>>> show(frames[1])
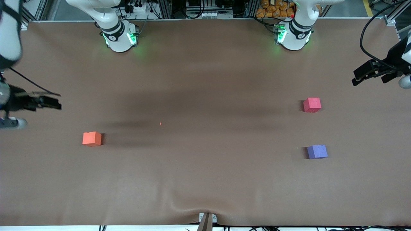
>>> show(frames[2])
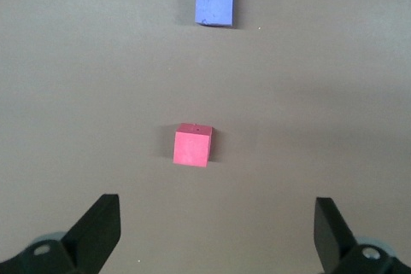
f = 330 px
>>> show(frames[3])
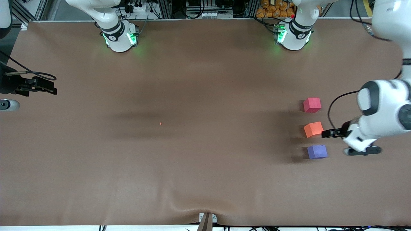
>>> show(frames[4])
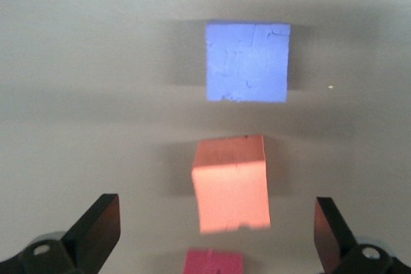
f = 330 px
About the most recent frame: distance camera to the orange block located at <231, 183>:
0.274 metres.
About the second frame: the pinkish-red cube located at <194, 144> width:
0.066 metres.
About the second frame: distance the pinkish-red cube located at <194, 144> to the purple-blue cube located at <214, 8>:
0.238 metres.
